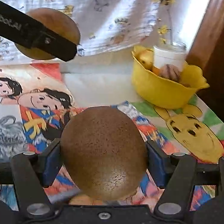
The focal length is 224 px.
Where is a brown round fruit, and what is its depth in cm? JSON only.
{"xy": [103, 152], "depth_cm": 11.3}
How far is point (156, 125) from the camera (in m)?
0.475
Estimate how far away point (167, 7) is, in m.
0.580
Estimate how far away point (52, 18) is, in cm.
19.9
